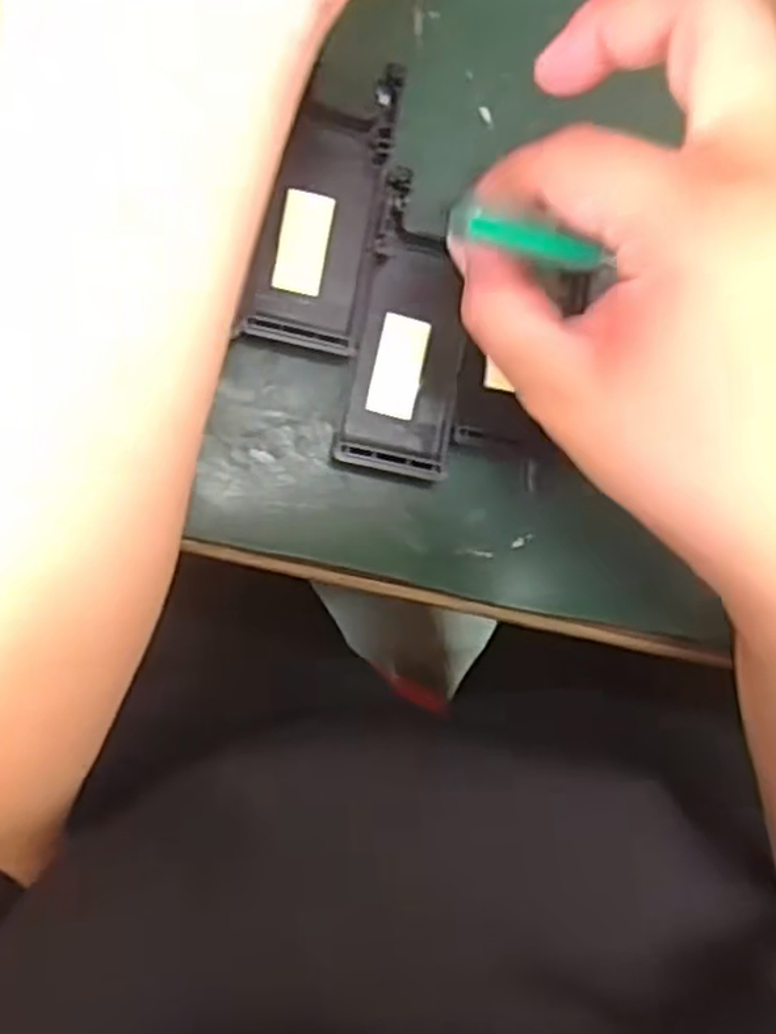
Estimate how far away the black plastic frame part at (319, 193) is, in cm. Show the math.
Endpoints: (388, 64), (323, 353)
True size ≈ 10.2 cm
Size in the image = √((388 - 323)² + (353 - 64)²) = 296 px
Focal length ≈ 870 px
Distance from the camera = focal length · true size / size in the image = 870 · 10.2 / 296 = 30.0 cm
